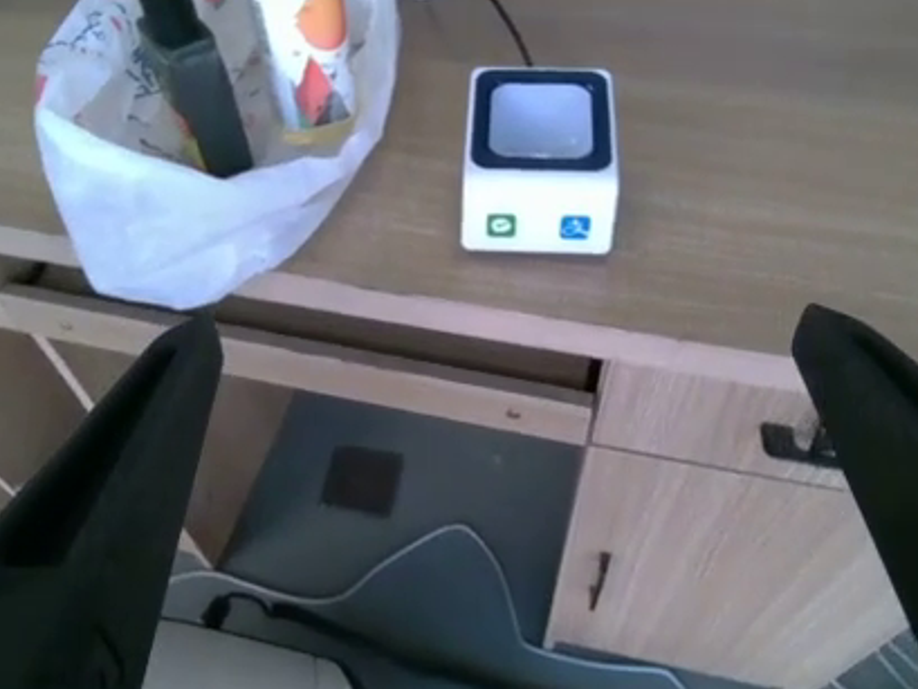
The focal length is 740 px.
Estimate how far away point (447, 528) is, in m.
1.129
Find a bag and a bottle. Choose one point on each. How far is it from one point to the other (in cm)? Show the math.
Bag: at (182, 230), depth: about 43.1 cm
Bottle: at (306, 75), depth: about 50.4 cm
Difference in the image plane: about 13.4 cm
Depth difference = 50.4 - 43.1 = 7.3 cm
Distance = sqrt(difference in the image plane^2 + depth difference^2) = sqrt(13.4^2 + 7.3^2) = 15.3 cm
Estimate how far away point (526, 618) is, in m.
1.050
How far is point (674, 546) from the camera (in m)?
0.665
